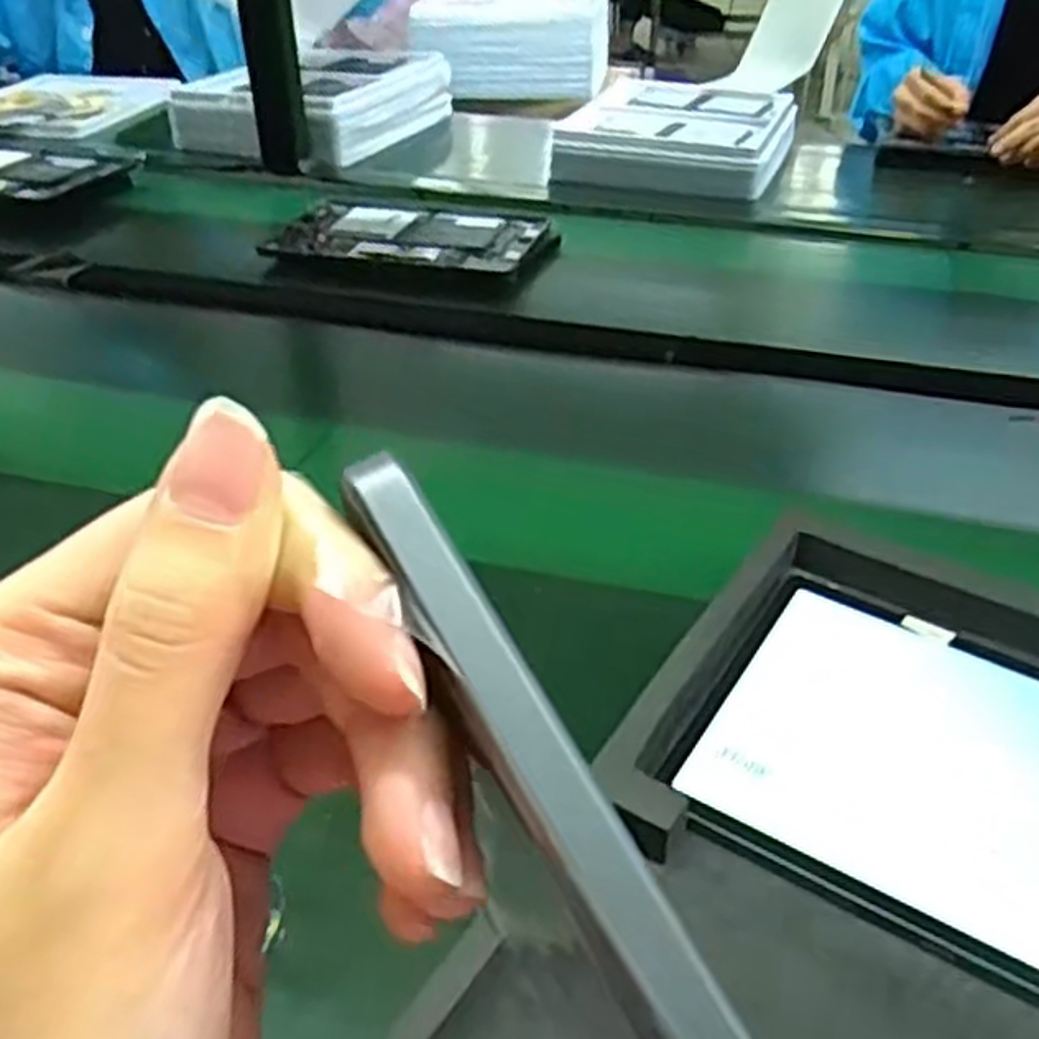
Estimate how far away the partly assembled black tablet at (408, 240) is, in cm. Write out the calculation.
Edge pixels: (281, 229), (547, 250)
Physical size ≈ 27.2 cm
Size in the image = √((547 - 281)² + (250 - 229)²) = 267 px
Focal length ≈ 1050 px
Distance = focal length × physical size / size in the image = 1050 × 27.2 / 267 = 107.0 cm
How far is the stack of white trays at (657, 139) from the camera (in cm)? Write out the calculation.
Edge pixels: (556, 125), (790, 149)
Physical size ≈ 30.9 cm
Size in the image = √((790 - 556)² + (149 - 125)²) = 235 px
Distance = focal length × physical size / size in the image = 1050 × 30.9 / 235 = 138.1 cm
